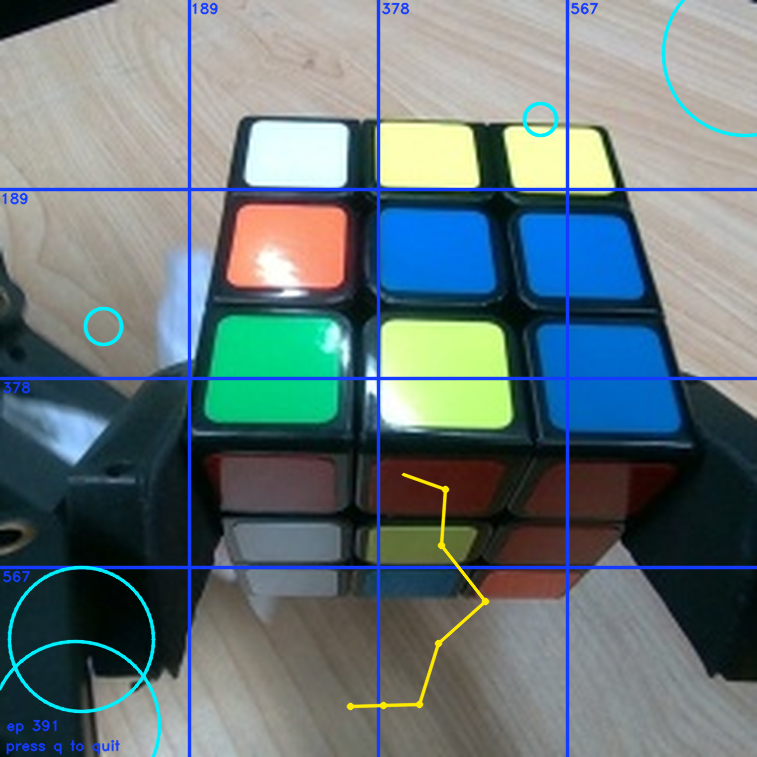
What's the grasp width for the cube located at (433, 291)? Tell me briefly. Maybe 4.9 centimeters.
